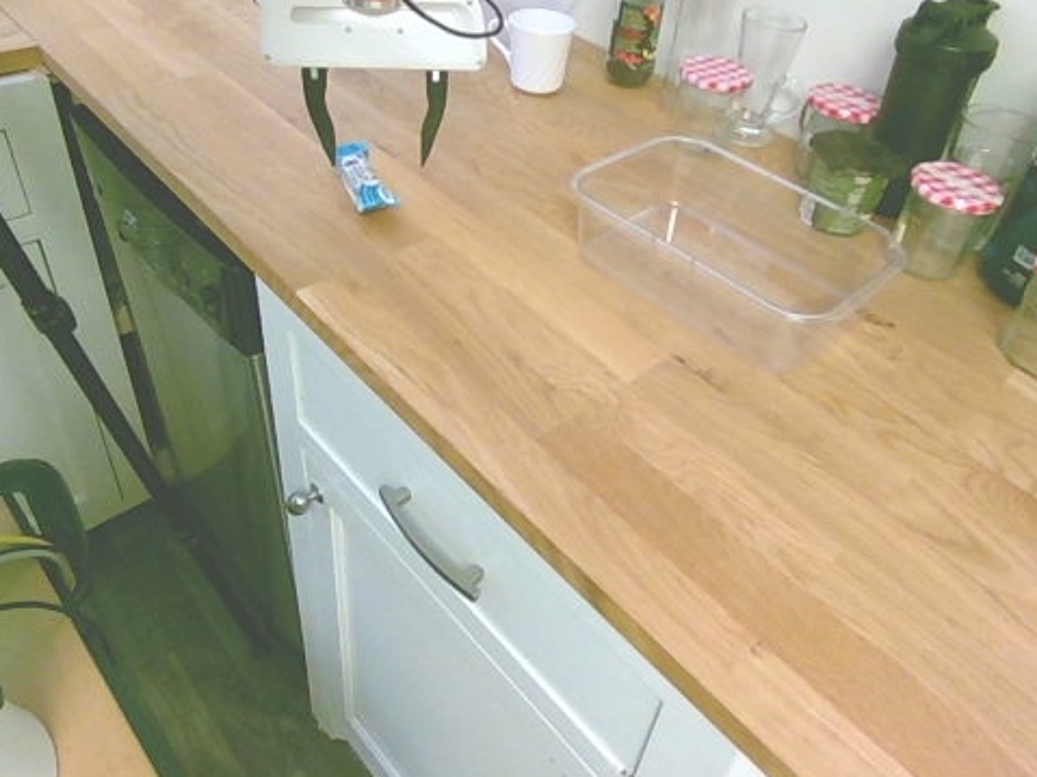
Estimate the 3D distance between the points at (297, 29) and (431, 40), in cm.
11.5
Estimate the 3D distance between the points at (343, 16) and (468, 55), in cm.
11.3
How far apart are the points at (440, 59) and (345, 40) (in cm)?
8.4
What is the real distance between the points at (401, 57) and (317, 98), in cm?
8.9
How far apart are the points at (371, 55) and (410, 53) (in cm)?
3.4
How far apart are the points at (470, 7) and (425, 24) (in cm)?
4.4
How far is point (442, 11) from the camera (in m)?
0.740
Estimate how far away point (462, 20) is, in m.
0.742
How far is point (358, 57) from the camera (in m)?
0.751
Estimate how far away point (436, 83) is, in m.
0.778
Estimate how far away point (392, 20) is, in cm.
74.0
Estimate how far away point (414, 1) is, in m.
0.726
